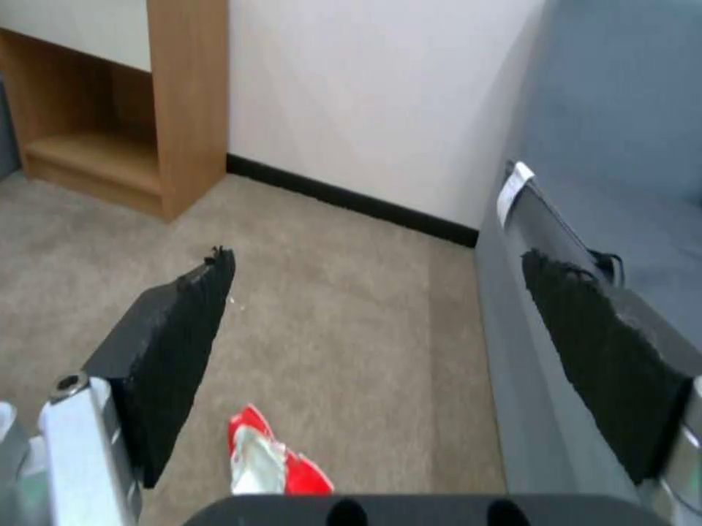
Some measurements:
Operator: Work out how far the surface at [553, 299] is from the camera's viewpoint.
Robot: around 111 mm
Operator: How far apart, point to point, are the surface at [553, 299] and the surface at [2, 104]?
Robot: around 1220 mm
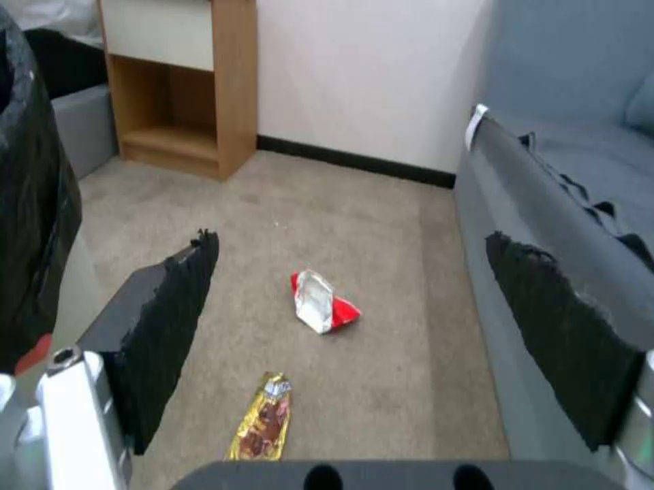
Operator: Work out how far the surface at [374, 365] is from the camera's viewpoint.
Robot: around 631 mm
Operator: How far apart, point to point, are the surface at [515, 256] and the surface at [374, 365]?
Robot: around 547 mm
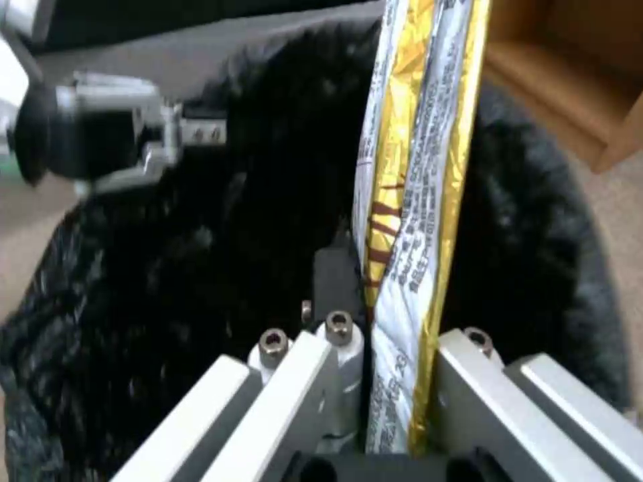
Operator: Work out how far the surface at [335, 56] is from the camera's viewpoint.
Robot: around 210 mm
Operator: How far apart, point to point, are the surface at [525, 35] and the surface at [92, 88]?
Robot: around 1142 mm
